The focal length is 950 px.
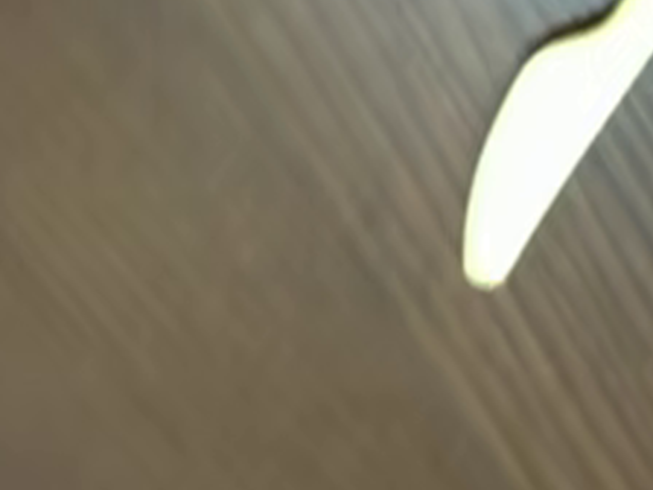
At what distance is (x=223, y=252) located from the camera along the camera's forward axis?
27.8cm

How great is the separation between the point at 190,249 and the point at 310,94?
0.068 meters

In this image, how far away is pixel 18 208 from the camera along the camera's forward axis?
297 mm

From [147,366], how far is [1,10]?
0.122m

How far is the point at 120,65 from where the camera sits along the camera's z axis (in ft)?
0.833

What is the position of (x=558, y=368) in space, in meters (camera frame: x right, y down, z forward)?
(0.064, 0.034, 0.261)

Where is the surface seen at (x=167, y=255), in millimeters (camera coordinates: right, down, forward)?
(-47, 2, 287)

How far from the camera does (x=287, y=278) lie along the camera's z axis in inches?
10.86

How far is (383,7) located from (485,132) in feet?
0.129

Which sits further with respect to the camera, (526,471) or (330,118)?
(526,471)

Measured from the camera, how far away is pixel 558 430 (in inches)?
10.76

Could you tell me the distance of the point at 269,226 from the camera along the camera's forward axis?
0.878 ft

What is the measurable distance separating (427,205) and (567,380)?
6.5cm

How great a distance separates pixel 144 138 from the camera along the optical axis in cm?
26.5

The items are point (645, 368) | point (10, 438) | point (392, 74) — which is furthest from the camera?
point (10, 438)

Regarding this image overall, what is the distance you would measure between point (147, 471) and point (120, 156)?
0.129 m

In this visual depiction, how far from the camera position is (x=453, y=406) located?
0.282m

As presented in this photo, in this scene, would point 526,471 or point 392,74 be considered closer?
point 392,74

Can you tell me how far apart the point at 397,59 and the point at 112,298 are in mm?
131

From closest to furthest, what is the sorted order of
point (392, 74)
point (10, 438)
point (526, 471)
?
point (392, 74) → point (526, 471) → point (10, 438)

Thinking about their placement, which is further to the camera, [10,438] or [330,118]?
[10,438]

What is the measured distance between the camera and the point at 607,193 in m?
0.227

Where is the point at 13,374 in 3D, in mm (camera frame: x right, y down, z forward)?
(-108, 44, 343)
